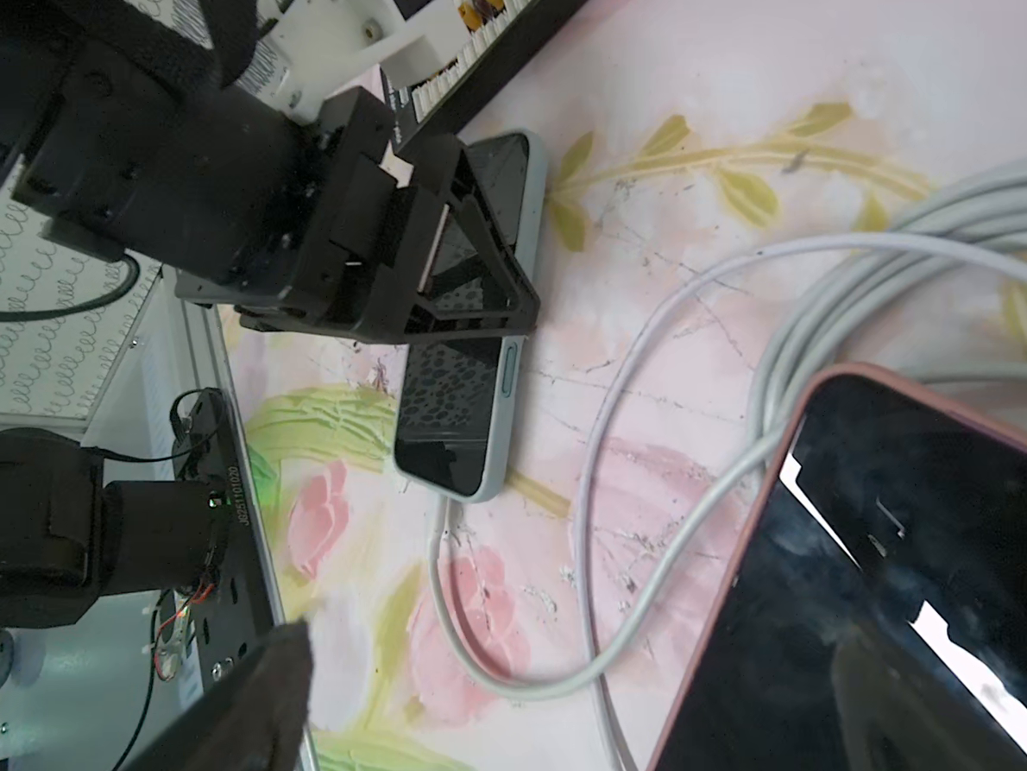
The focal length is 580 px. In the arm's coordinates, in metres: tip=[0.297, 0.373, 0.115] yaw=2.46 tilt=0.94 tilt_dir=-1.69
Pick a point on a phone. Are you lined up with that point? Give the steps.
Phone: at (932, 531)
Going straight down, the gripper lands at: (737, 601)
Gap right in the picture ≈ 0.048 m
Gap up in the picture ≈ 0.017 m
Picture right, in the arm's axes = (cos(yaw), sin(yaw)) = (cos(2.46), sin(2.46)) = (-0.777, 0.630)
Picture up, in the arm's axes = (-sin(yaw), cos(yaw)) = (-0.630, -0.777)
Move = gap right × picture right + gap up × picture up = 0.048 × (-0.777, 0.630) + 0.017 × (-0.630, -0.777) = (-0.048, 0.017) m
Goal = tip + move = (0.297, 0.373) + (-0.048, 0.017) = (0.249, 0.390) m
Distance to move = √((-0.048)² + 0.017²) = 0.051 m
Lined up (within 0.02 m)? 0.051 ≥ 0.02, so no
